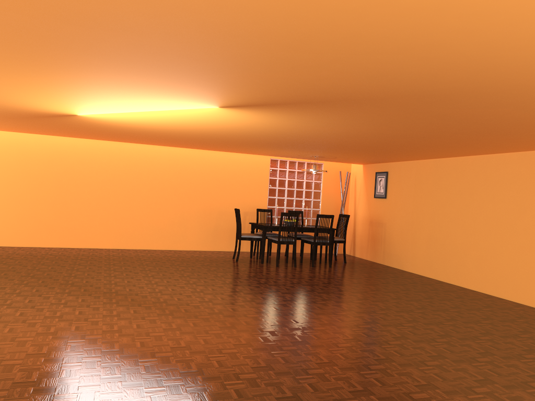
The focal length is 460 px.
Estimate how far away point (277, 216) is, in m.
7.245
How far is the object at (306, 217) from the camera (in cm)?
752.5
